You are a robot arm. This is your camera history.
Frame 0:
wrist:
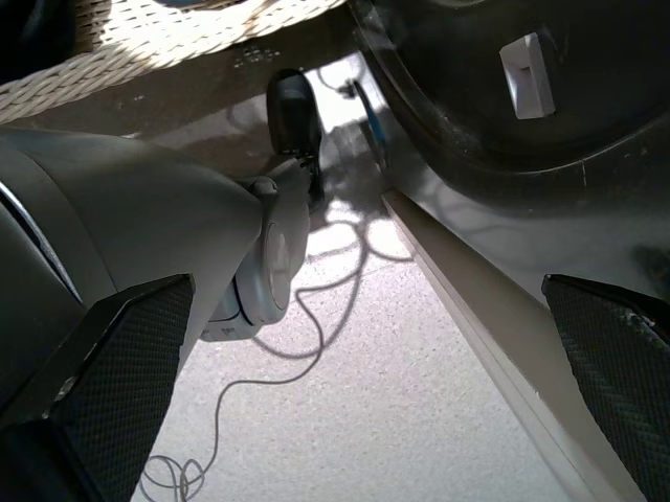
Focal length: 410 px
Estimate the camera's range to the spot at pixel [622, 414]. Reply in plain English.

81 mm or so.

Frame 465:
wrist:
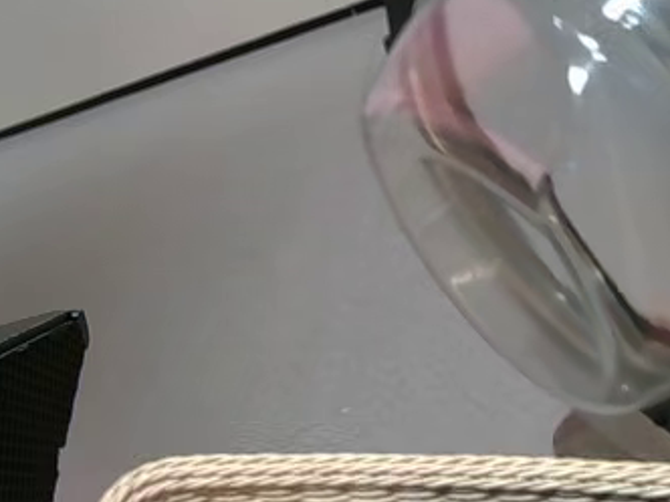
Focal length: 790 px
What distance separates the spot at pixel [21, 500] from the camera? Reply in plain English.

It's 88 mm away.

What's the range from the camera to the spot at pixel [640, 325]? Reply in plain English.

About 366 mm from the camera.

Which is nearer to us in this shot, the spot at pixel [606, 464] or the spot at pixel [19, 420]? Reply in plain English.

Pretty sure it's the spot at pixel [19, 420].

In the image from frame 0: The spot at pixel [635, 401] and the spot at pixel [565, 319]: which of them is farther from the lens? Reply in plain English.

That's the spot at pixel [565, 319].

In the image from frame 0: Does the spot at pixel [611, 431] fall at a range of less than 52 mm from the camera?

no

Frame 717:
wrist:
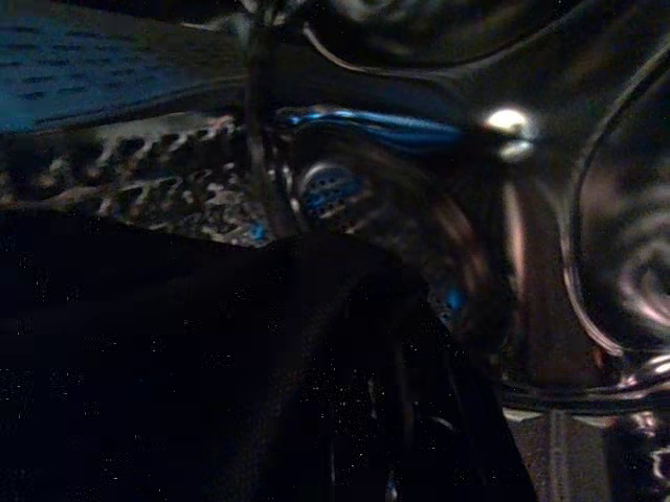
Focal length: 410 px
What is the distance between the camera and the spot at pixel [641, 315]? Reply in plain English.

I'd say 316 mm.

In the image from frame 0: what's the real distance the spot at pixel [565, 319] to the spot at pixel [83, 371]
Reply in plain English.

Roughly 101 mm in a straight line.

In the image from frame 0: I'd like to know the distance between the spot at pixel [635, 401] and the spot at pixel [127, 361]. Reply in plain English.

About 95 mm.

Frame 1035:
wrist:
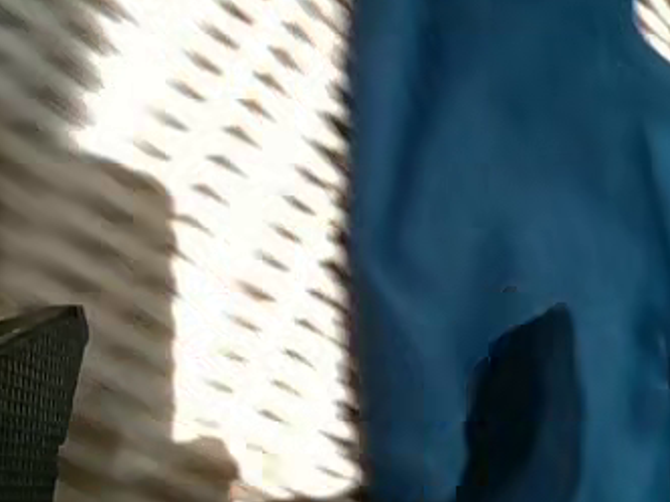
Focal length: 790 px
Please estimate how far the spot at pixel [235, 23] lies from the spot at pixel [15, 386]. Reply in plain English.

Around 67 mm, point to point.

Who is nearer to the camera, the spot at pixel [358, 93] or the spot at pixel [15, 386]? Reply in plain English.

It's the spot at pixel [15, 386].

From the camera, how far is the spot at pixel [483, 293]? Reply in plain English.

134 mm, roughly.

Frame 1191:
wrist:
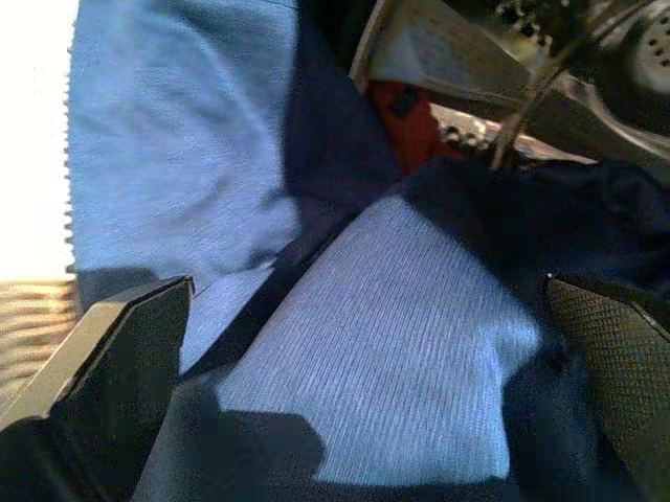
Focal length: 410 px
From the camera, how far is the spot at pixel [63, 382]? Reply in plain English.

It's about 60 mm away.

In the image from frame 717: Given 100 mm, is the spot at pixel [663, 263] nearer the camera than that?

no

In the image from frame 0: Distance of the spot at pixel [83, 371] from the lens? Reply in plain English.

Approximately 64 mm.

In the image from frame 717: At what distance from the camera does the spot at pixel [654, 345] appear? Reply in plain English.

Around 316 mm.

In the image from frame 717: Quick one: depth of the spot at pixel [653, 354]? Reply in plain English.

Roughly 316 mm.

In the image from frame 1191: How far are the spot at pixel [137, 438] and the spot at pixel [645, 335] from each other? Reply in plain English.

My estimate is 97 mm.

